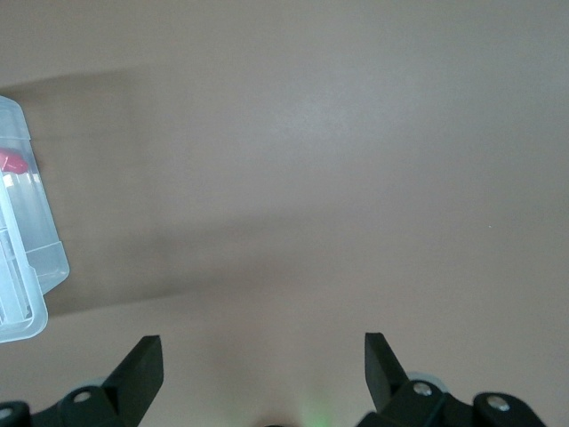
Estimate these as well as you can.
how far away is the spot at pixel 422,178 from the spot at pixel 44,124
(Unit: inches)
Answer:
approx 27.2 inches
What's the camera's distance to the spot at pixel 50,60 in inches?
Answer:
About 23.5 inches.
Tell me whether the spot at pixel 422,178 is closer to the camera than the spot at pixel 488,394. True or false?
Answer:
false
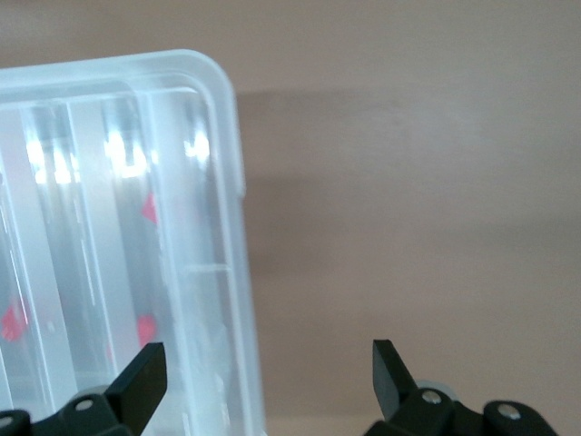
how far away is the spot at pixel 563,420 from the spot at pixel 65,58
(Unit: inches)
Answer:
approx 29.7 inches
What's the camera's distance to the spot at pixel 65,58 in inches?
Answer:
About 16.2 inches.
